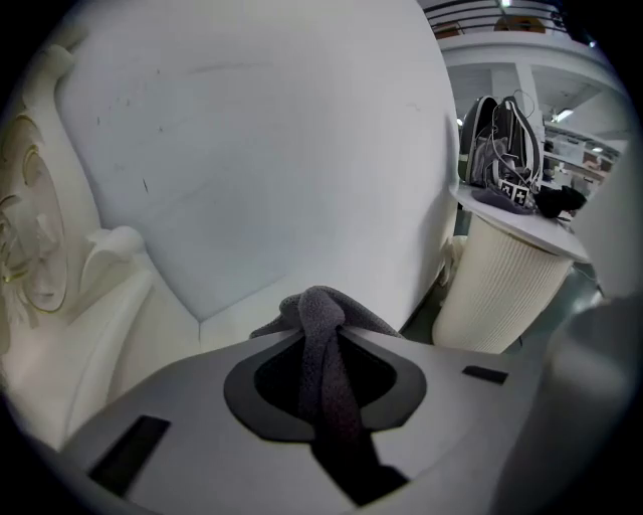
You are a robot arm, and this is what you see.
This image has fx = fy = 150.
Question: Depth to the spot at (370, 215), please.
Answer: 26.9 centimeters

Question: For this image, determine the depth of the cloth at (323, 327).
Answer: 9.6 centimeters

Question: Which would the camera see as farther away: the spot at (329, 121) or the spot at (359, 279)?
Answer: the spot at (359, 279)

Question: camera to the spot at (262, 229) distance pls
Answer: 16.5 centimeters

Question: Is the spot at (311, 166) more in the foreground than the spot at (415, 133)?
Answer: yes

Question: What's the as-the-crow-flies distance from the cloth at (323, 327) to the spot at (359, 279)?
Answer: 22.7 centimeters

